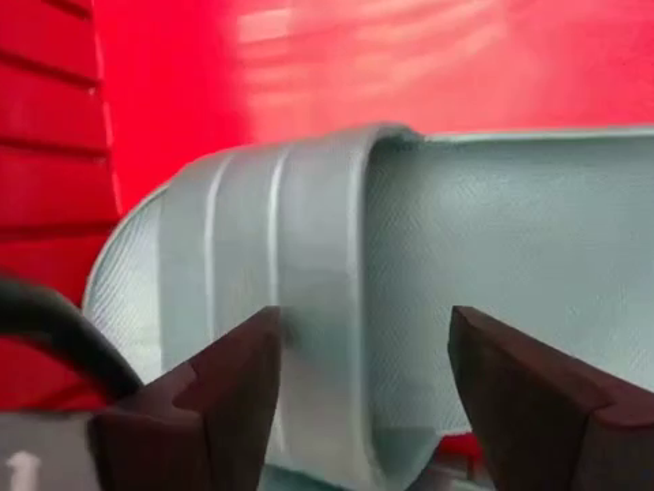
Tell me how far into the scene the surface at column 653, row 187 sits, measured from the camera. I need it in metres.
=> The scene depth at the surface at column 653, row 187 is 0.119 m.
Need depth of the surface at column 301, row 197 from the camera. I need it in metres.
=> The camera's distance to the surface at column 301, row 197 comes out to 0.104 m.
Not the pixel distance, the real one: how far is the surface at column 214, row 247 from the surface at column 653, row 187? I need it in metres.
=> The Euclidean distance from the surface at column 214, row 247 to the surface at column 653, row 187 measures 0.120 m.
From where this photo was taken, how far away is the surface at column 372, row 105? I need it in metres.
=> Relative to the camera, the surface at column 372, row 105 sits at a depth of 0.161 m.
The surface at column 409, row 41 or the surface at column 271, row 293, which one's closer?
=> Checking the surface at column 271, row 293 against the surface at column 409, row 41, the one with less depth is the surface at column 271, row 293.
